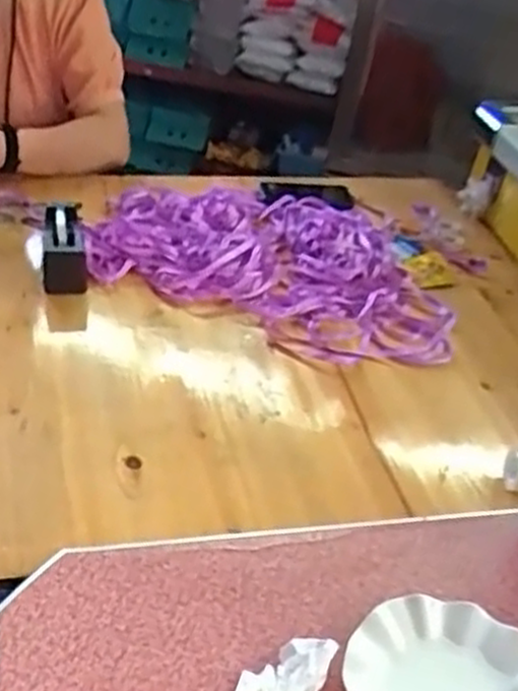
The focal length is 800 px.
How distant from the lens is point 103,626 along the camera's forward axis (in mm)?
690

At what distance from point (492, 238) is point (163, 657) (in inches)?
37.97

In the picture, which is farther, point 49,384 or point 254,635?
point 49,384

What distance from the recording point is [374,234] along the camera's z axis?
52.41 inches

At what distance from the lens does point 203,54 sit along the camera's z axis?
2638 millimetres

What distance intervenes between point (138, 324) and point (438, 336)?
0.424 m

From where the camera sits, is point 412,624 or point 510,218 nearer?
point 412,624

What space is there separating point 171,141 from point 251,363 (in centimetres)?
181.5

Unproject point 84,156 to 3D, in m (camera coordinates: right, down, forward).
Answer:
(-0.315, -0.331, 1.482)

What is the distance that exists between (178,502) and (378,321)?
458 millimetres

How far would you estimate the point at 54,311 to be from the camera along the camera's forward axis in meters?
1.129

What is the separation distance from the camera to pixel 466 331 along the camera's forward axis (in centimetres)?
119.7

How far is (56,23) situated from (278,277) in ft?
2.048

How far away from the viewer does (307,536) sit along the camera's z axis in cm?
80.2

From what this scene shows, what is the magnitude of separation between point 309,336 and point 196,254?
0.729 feet

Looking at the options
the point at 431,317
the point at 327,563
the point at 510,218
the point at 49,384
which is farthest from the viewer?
the point at 510,218

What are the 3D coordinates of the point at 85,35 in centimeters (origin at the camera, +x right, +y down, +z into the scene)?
(-30.4, -52.9, 146.0)

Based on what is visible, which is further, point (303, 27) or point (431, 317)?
point (303, 27)

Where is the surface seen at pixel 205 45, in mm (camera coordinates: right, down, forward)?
(-173, -910, 2626)

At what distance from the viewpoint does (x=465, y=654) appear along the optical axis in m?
0.702

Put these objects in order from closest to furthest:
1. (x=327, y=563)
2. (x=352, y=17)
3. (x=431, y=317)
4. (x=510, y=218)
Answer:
(x=327, y=563)
(x=431, y=317)
(x=510, y=218)
(x=352, y=17)

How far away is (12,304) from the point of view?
3.678 feet

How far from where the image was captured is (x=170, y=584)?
2.424 ft
